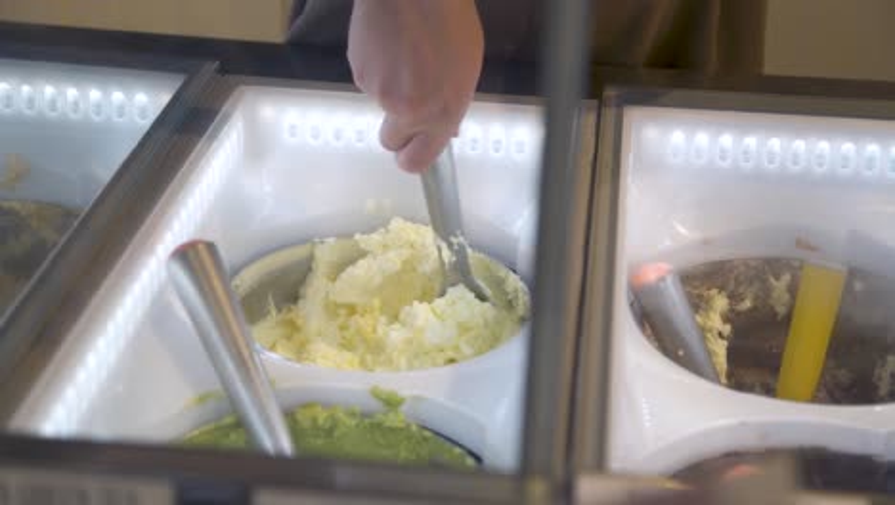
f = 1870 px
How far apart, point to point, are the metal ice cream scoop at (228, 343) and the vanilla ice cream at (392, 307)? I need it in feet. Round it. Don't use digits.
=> One foot.
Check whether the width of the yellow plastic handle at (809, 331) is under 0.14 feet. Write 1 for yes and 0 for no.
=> 1
